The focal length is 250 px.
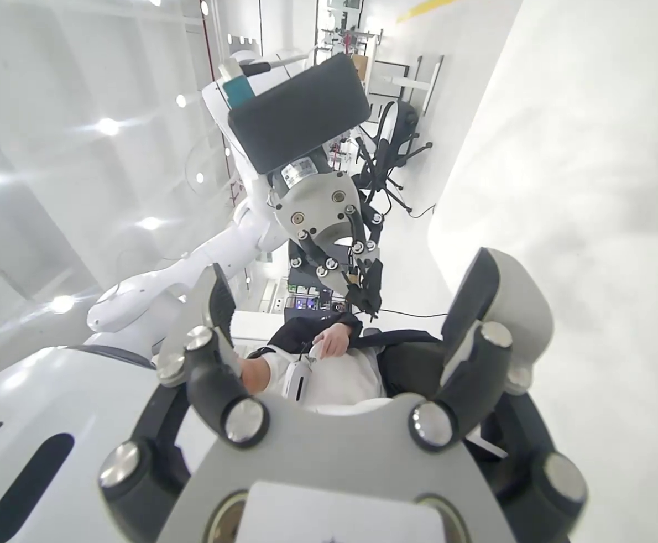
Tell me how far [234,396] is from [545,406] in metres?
0.319

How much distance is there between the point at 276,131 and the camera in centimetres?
10.9

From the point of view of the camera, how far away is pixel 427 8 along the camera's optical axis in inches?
93.26

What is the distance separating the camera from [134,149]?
4.075 metres

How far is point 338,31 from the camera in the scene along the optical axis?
4295 millimetres

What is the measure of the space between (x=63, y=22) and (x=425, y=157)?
187.59 inches

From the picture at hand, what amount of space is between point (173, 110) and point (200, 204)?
1.872 m

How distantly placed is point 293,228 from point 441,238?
0.386m

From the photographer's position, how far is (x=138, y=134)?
406.5 centimetres

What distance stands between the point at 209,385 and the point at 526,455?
8.8 cm

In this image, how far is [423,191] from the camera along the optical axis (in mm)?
2307

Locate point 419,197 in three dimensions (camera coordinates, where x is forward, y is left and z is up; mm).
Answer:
(2399, -927, 770)

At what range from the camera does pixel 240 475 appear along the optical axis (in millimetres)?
59

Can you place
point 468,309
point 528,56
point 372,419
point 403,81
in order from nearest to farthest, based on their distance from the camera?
1. point 372,419
2. point 468,309
3. point 528,56
4. point 403,81

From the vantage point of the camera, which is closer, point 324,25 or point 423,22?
point 423,22

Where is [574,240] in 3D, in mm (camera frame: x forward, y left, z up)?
(226, -239, 31)

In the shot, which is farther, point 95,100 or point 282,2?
point 282,2

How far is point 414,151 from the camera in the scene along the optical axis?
7.635 feet

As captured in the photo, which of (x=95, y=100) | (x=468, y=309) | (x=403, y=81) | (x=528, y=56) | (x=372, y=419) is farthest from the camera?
(x=95, y=100)

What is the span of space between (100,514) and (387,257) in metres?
3.284

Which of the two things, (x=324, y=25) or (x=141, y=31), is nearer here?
(x=141, y=31)

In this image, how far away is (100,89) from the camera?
11.326ft

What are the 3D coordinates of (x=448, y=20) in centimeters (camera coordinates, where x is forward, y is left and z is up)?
(192.1, -106.8, 223.8)
